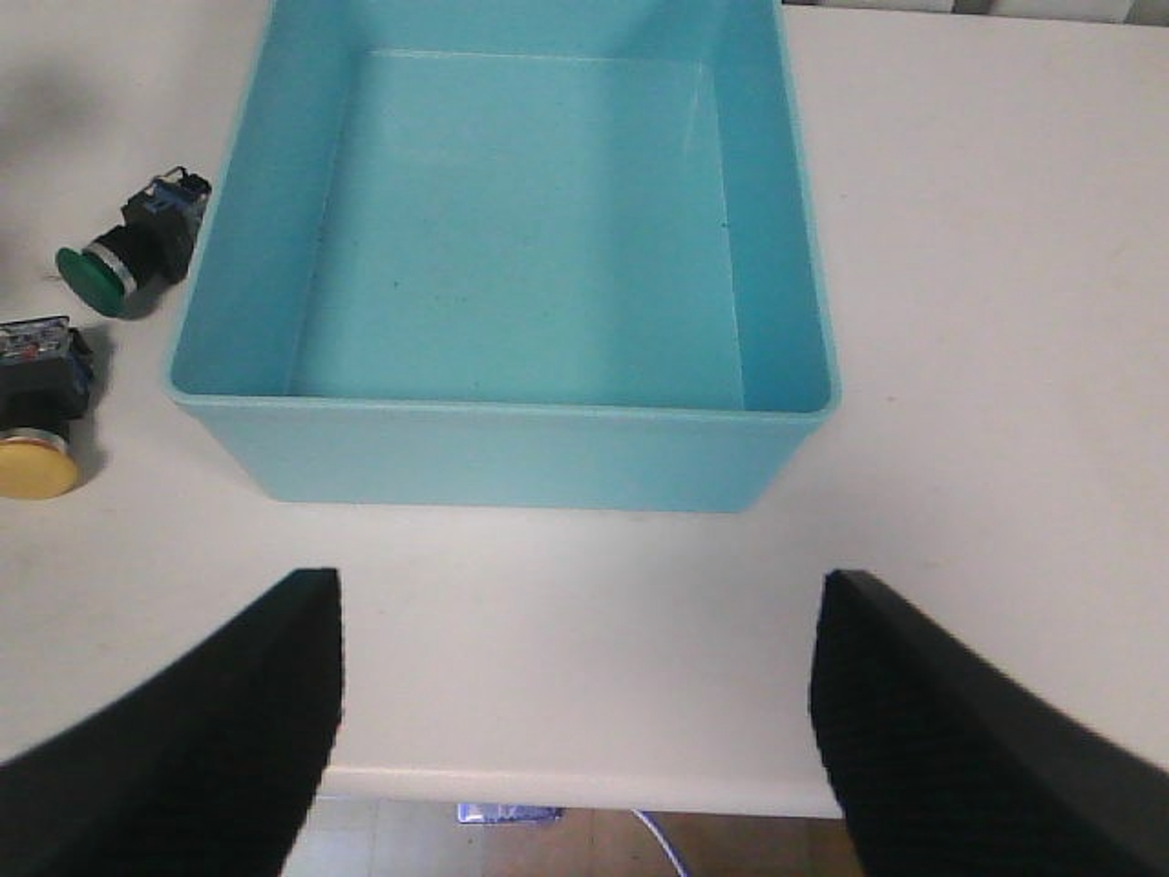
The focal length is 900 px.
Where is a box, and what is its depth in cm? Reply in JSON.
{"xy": [505, 273], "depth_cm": 46.2}
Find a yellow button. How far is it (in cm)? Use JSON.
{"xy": [33, 470], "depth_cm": 37.9}
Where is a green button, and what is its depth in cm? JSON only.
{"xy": [99, 287], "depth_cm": 41.9}
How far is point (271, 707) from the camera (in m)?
0.092
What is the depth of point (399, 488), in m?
0.383
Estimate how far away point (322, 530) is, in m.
0.395
